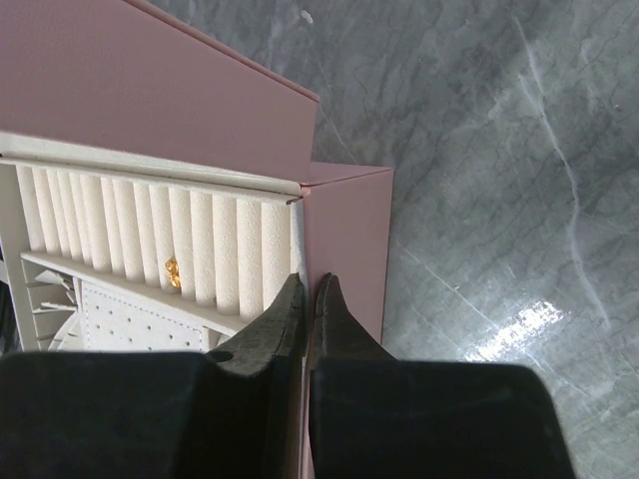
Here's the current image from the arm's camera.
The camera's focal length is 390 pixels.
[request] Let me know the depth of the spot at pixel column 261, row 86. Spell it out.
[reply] four inches
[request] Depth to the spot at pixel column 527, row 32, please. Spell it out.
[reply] six inches
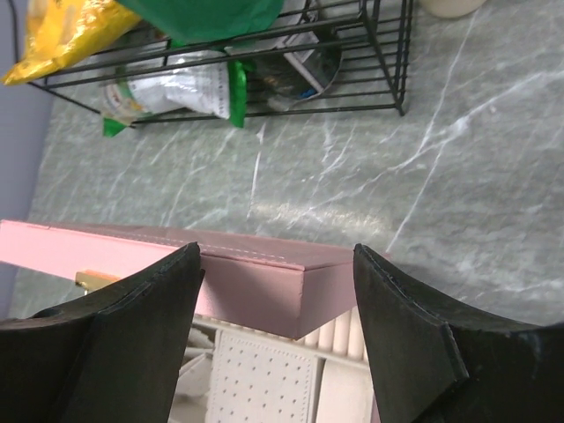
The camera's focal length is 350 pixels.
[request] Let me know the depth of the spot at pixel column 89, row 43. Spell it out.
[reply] fourteen inches
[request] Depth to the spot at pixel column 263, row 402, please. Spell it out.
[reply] twelve inches
